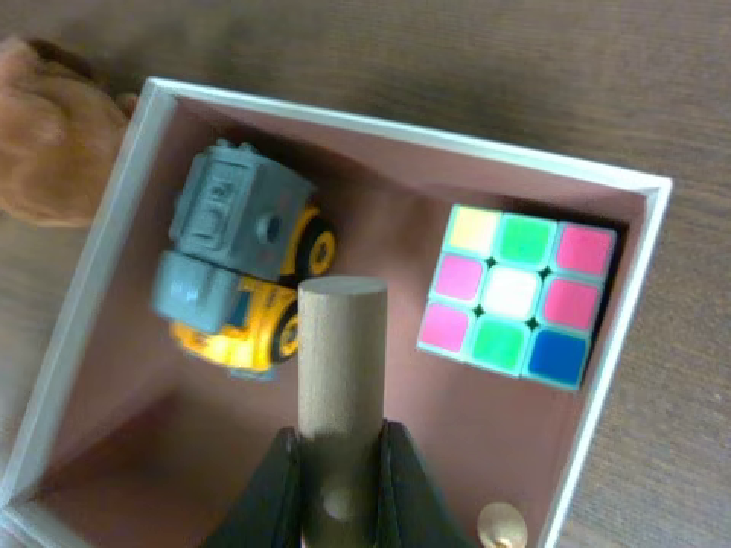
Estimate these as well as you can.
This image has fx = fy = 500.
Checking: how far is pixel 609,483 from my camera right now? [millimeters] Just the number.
218
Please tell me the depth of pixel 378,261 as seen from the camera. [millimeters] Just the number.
259
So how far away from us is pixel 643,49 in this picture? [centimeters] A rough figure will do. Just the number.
24
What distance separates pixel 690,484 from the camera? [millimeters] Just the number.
210
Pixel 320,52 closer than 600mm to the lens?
yes
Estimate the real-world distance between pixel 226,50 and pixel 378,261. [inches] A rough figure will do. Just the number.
7
